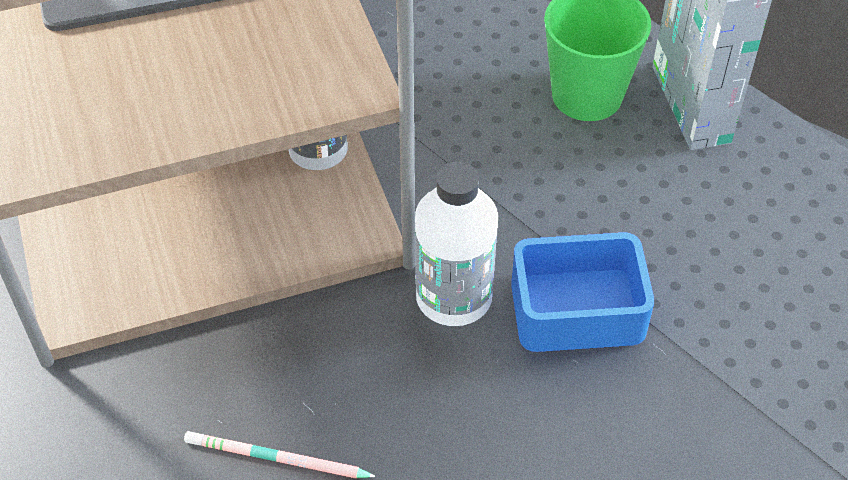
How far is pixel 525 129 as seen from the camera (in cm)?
112.5

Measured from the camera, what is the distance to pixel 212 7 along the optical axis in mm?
951

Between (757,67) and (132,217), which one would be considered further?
(757,67)

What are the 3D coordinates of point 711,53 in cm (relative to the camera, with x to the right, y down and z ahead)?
(22.8, -14.8, 102.3)

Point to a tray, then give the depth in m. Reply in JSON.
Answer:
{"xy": [581, 286], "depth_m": 1.018}

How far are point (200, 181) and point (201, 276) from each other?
0.098 metres

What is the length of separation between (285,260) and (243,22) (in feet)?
0.637

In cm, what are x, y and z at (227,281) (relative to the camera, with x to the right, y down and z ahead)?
(-15.4, 3.3, 100.9)

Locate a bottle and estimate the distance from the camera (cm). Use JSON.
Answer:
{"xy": [455, 247], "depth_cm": 92.2}

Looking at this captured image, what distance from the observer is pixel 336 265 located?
1019mm

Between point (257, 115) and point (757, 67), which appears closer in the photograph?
point (257, 115)

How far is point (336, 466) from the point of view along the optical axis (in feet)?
3.012

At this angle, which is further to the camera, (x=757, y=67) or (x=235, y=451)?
(x=757, y=67)

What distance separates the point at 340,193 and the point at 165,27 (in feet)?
0.685

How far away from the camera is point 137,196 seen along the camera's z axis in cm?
106.2

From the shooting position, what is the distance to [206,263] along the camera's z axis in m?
1.020

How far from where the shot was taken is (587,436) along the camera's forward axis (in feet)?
3.089

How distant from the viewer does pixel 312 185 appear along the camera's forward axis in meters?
1.069

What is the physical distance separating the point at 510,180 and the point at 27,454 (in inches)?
17.47
